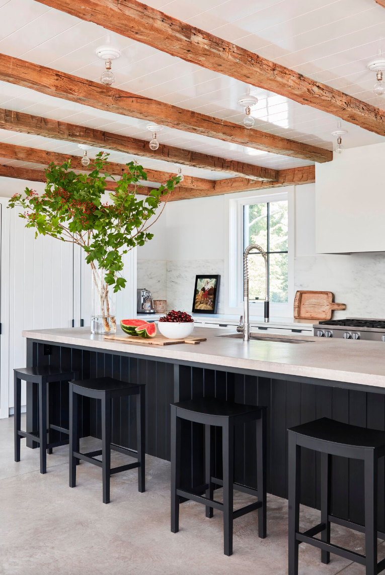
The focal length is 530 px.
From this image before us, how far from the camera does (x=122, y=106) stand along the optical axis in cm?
363

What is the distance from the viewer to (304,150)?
16.1ft

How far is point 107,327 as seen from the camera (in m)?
3.81

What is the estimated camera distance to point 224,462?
7.91 ft

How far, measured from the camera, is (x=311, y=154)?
4973 mm

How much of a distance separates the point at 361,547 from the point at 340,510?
244 millimetres

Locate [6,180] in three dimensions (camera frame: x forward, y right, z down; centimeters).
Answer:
(593, -210, -121)

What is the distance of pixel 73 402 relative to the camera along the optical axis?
3.31 metres

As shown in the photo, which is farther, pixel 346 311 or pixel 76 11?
pixel 346 311

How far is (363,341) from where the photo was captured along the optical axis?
3186mm

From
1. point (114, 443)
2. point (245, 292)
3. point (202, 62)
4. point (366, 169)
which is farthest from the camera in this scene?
point (366, 169)

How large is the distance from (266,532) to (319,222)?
11.0 feet

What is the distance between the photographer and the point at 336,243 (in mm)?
5164

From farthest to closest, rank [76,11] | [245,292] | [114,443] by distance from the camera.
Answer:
[114,443] → [245,292] → [76,11]

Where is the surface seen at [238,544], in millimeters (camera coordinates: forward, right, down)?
(2568, 224, 1256)

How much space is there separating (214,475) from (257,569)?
803 millimetres

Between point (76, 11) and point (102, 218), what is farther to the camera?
point (102, 218)

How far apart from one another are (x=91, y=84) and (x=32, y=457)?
107 inches

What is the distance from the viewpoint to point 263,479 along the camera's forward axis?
2.58 m

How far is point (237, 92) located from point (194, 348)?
1888mm

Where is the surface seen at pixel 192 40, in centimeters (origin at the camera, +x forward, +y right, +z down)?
(270, 0, -127)

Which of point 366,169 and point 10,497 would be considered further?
point 366,169

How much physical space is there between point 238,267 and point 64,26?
4.48 meters
